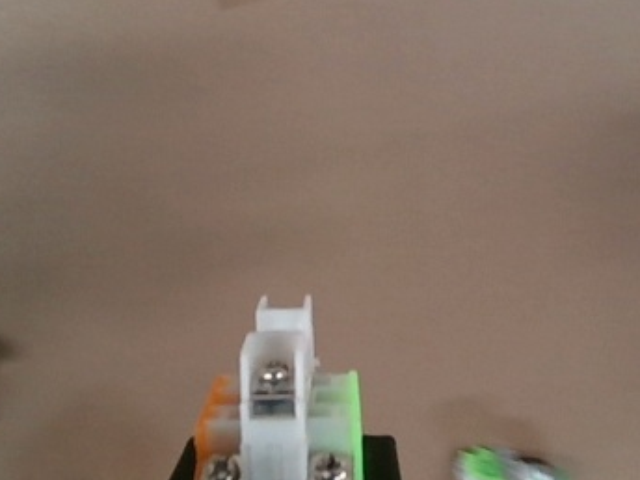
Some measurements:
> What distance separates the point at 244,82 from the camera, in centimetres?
38.1
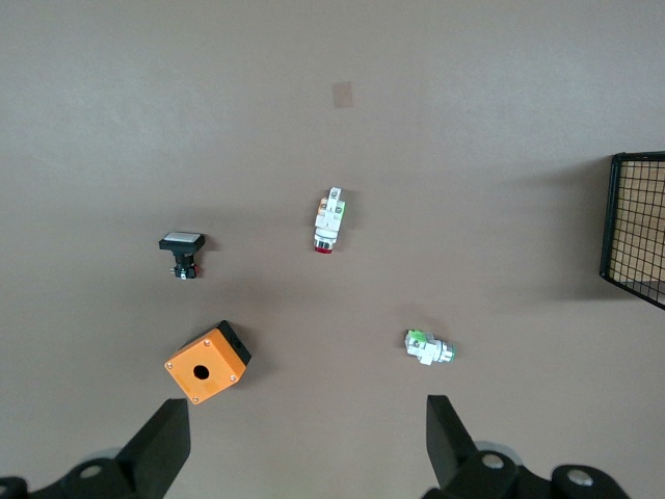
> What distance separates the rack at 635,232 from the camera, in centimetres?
47.1
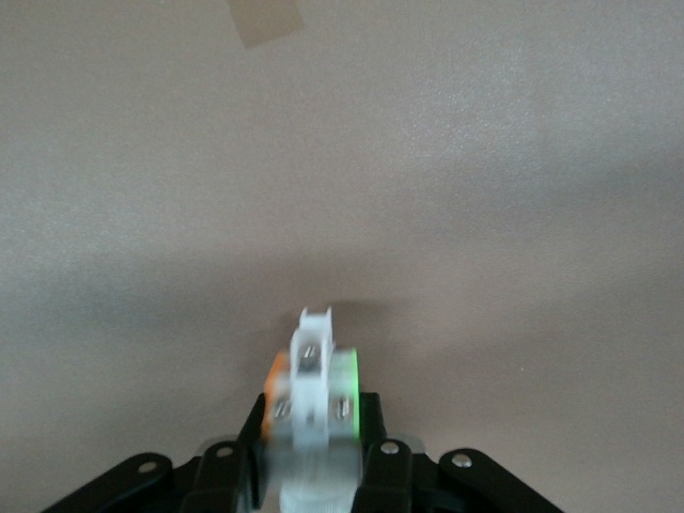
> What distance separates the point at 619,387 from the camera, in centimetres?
17.0
